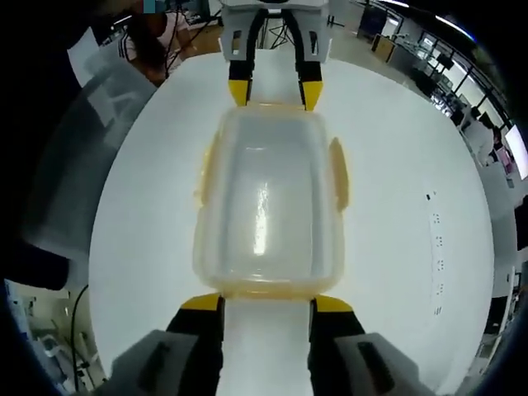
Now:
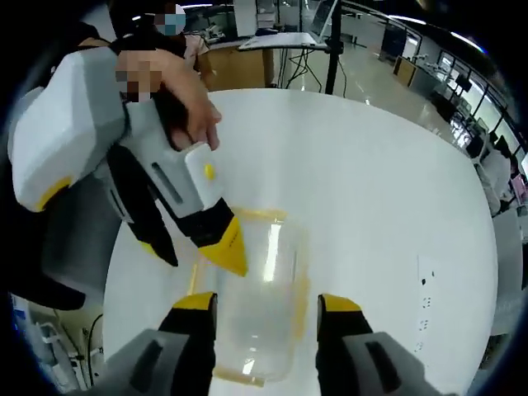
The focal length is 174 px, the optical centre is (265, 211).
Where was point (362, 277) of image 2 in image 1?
[373, 185]
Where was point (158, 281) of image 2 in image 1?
[153, 214]
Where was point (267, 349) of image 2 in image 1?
[294, 270]
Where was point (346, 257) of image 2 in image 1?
[353, 166]
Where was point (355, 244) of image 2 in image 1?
[358, 156]
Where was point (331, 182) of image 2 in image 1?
[325, 109]
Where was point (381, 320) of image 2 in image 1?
[401, 231]
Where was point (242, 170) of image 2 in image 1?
hidden
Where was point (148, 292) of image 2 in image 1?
[140, 231]
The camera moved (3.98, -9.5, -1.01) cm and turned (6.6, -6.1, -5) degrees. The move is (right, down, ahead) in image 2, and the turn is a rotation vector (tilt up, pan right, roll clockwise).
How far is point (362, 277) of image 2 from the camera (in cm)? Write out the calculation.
In image 1: (373, 185)
Lens distortion: too large to triangulate
Estimated depth: about 21.0 cm
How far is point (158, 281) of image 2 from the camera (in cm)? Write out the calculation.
In image 1: (153, 214)
Lens distortion: too large to triangulate
Estimated depth: about 21.9 cm
